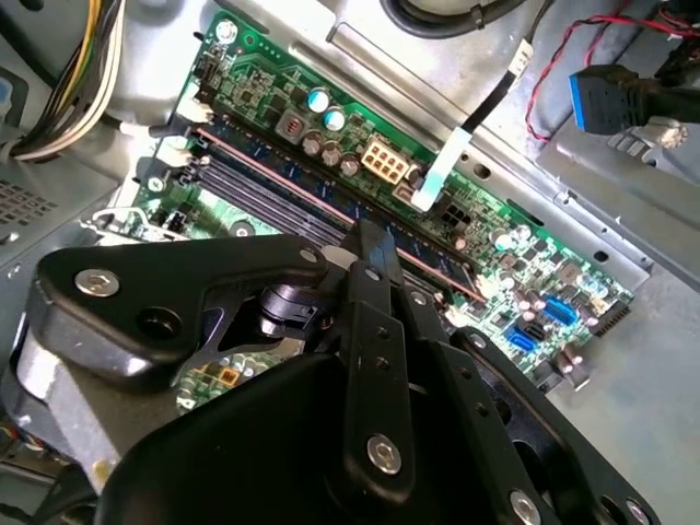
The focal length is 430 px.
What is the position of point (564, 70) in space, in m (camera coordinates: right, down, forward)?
(0.096, -0.085, 0.190)

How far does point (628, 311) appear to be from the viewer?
0.232 m

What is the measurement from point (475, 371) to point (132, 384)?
0.067m

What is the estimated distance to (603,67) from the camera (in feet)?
0.495

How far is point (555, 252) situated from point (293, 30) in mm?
161

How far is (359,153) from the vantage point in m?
0.188

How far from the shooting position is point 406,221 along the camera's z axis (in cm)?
20.5

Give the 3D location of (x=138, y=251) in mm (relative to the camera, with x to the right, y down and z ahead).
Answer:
(-40, -2, 82)

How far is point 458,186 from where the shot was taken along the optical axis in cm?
20.0

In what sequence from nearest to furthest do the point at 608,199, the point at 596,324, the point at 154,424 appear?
1. the point at 154,424
2. the point at 608,199
3. the point at 596,324

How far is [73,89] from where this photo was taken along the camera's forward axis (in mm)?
173

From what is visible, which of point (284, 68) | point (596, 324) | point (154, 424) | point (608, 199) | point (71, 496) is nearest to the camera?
point (154, 424)

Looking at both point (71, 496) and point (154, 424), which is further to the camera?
point (71, 496)

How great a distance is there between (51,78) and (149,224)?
0.072m

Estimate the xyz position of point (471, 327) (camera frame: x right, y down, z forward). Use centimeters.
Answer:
(3.5, 1.9, 12.4)

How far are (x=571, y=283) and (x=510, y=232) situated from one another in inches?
1.86

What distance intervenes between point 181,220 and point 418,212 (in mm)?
111

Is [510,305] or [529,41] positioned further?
[510,305]

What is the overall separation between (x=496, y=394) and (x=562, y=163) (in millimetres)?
123

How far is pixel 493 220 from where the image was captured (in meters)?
0.208

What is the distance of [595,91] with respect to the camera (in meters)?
0.152

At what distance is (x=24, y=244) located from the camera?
0.472 feet
